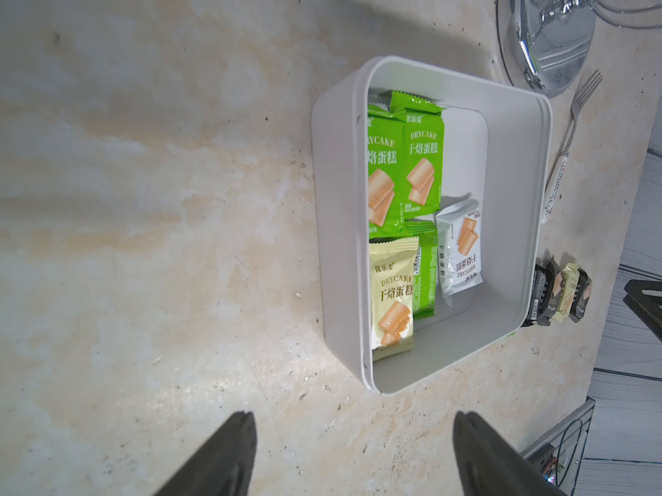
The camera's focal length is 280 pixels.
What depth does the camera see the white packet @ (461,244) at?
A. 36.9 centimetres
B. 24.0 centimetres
B
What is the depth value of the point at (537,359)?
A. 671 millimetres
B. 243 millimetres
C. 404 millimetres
C
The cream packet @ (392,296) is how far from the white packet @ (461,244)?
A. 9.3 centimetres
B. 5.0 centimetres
A
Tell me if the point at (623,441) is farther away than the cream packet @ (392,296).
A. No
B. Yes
B
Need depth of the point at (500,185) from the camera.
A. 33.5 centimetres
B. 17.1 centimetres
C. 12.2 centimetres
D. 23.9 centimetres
D
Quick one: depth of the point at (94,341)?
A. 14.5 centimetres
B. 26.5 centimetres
A
